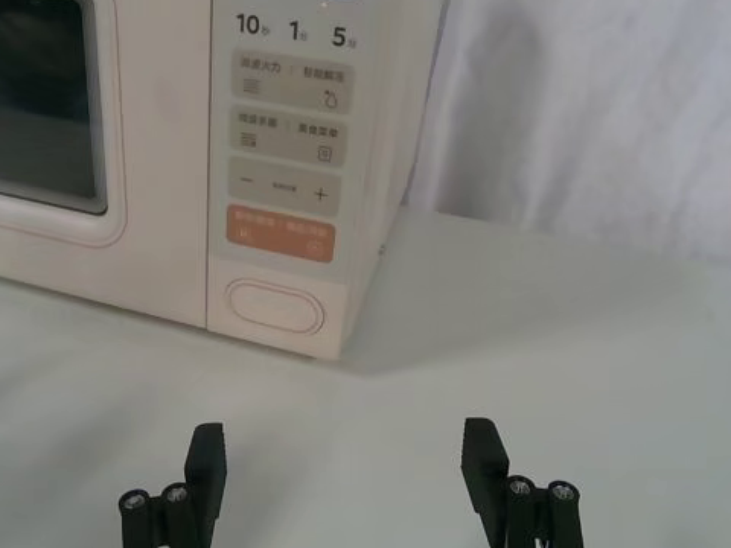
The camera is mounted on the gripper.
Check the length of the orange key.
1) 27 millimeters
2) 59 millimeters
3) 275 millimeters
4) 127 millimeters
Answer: 2
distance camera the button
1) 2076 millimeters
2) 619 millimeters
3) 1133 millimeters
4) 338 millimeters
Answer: 4
